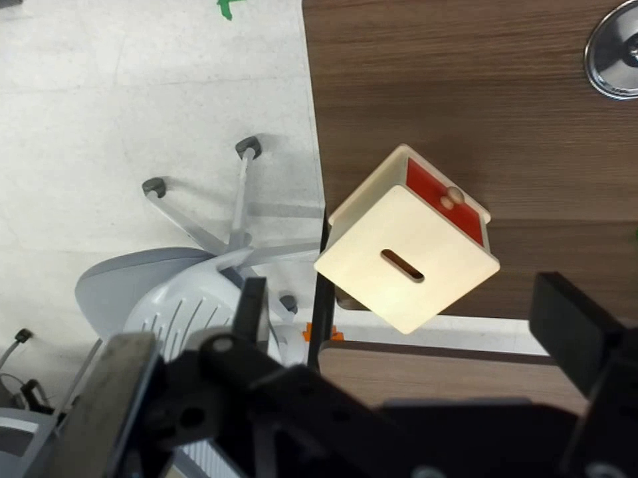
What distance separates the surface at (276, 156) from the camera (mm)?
~1527 mm.

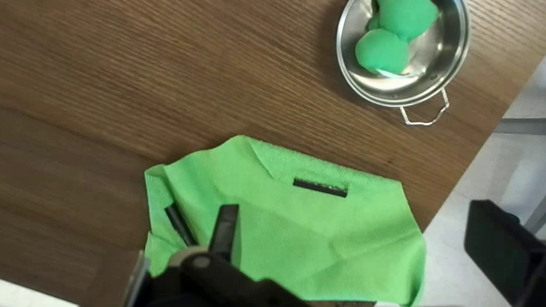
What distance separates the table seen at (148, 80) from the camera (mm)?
~354 mm.

